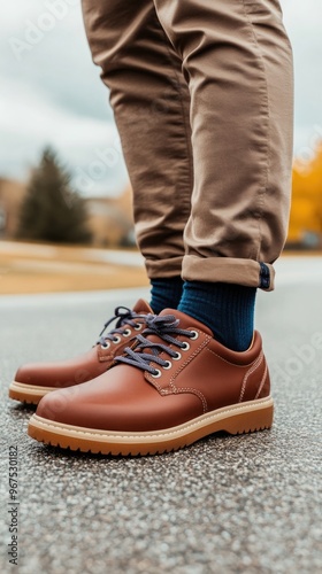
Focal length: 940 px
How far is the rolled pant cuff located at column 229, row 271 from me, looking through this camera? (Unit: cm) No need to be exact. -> 113
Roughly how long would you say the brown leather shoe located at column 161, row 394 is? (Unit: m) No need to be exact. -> 0.29
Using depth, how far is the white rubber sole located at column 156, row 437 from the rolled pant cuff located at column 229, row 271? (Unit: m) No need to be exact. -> 0.22
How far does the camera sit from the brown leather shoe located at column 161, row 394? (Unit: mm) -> 1107
